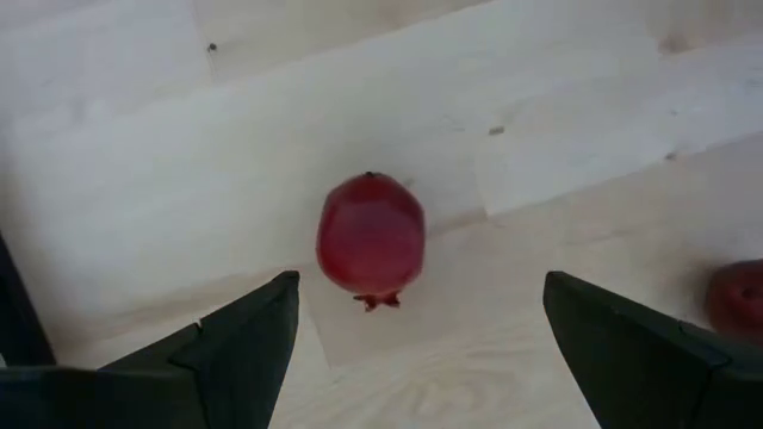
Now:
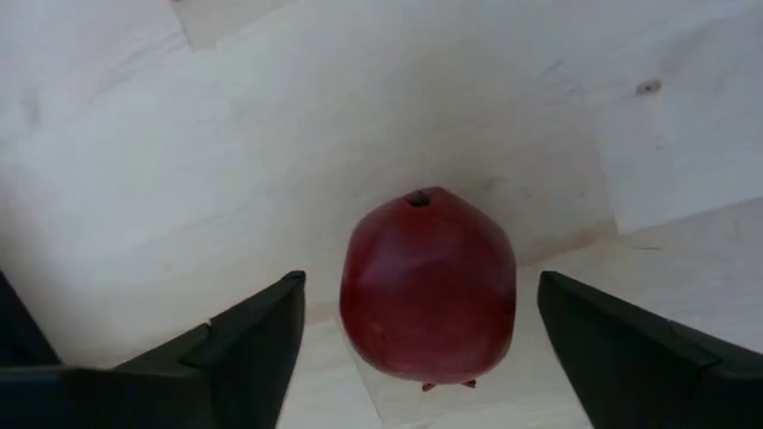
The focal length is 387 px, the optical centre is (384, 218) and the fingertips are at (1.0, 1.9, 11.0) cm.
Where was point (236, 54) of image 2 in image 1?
[245, 90]
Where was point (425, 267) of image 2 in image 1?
[375, 213]
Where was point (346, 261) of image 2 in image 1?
[323, 211]
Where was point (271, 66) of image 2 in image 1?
[267, 100]
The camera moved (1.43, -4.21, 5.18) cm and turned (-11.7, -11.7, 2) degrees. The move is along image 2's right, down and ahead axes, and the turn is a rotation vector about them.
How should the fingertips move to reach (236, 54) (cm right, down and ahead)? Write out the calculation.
Same point in image 1: (245, 90)
Lens distortion: small
Corrected for the turn = (245, 90) rotated by (11.7, 11.7, -2) degrees = (315, 8)
Shift in x = 315 − 236 = 79 px
Pixels from centre = 315 − 384 = -69 px
Depth = (focal length × move right − pixels from centre × move ahead) / shift = (387 × 1.43 − (-69) × 5.18) / 79 = (553.41 − (-357.42)) / 79 = 910.83 / 79 = 11.5 cm
Right of the camera = (x − centre x) × depth / focal length = (236 − 384) × 11.5 / 387 = -4.4 cm
Down from the camera = (y − centre y) × depth / focal length = (54 − 218) × 11.5 / 387 = -4.9 cm
From the fingertips = (right, down, depth) − fingertips = (-4.4, -4.9, 11.5) − (1.0, 1.9, 11.0) = (-5.4, -6.8, 0.5) cm
If I closed now, would that point be between the fingertips? no
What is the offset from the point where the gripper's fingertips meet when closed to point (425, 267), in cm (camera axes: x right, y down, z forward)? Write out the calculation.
Same point in image 1: (375, 213)
Lens distortion: small
Corrected for the turn = (375, 213) rotated by (11.7, 11.7, -2) degrees = (454, 131)
Shift in y = 131 − 267 = -136 px
Pixels from centre = 131 − 218 = -87 px
Depth = (focal length × move down − pixels from centre × move ahead) / shift = (387 × (-4.21) − (-87) × 5.18) / (-136) = (-1629.27 − (-450.66)) / (-136) = -1178.61 / (-136) = 8.7 cm
Right of the camera = (x − centre x) × depth / focal length = (425 − 384) × 8.7 / 387 = 0.9 cm
Down from the camera = (y − centre y) × depth / focal length = (267 − 218) × 8.7 / 387 = 1.1 cm
From the fingertips = (right, down, depth) − fingertips = (0.9, 1.1, 8.7) − (1.0, 1.9, 11.0) = (-0.1, -0.8, -2.3) cm
If I closed now, would that point be between the fingertips? maybe
